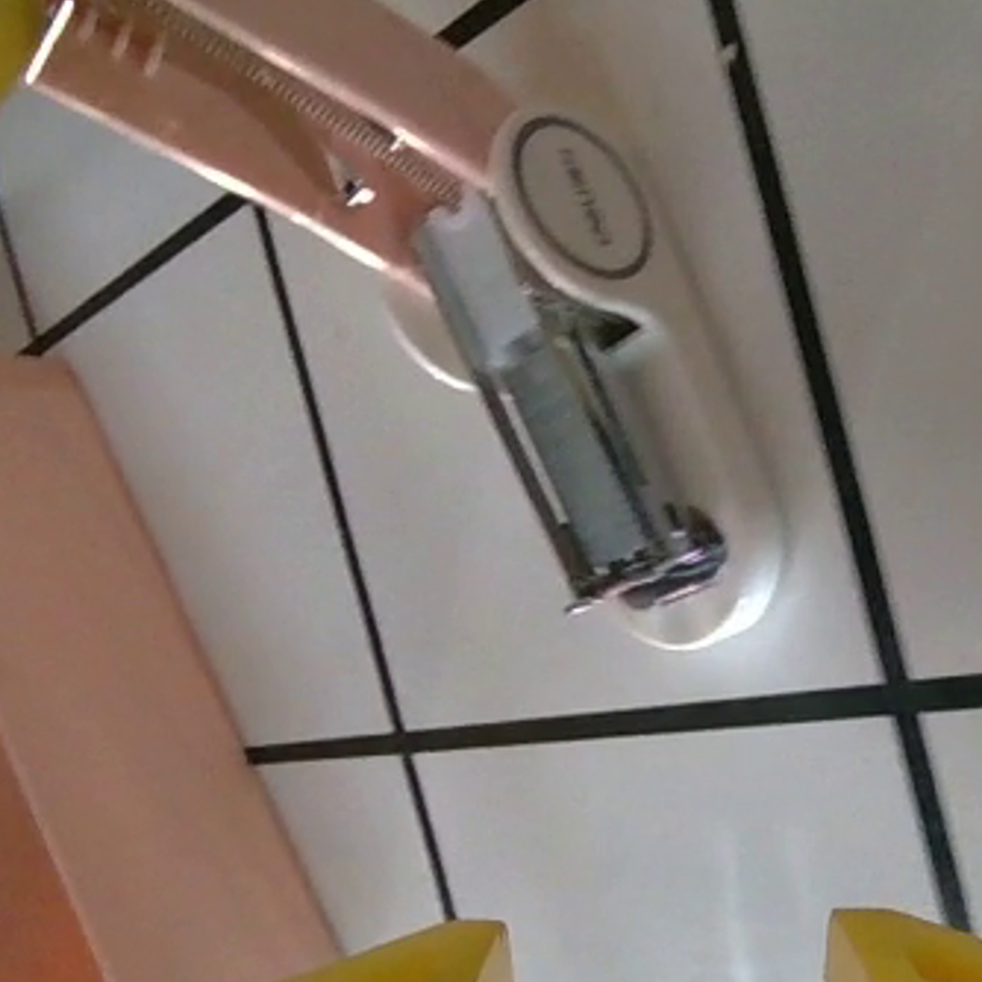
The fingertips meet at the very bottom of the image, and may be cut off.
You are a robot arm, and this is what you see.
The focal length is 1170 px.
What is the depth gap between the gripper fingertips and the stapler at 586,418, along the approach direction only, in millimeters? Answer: About 62 mm
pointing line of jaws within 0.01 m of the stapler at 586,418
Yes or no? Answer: No
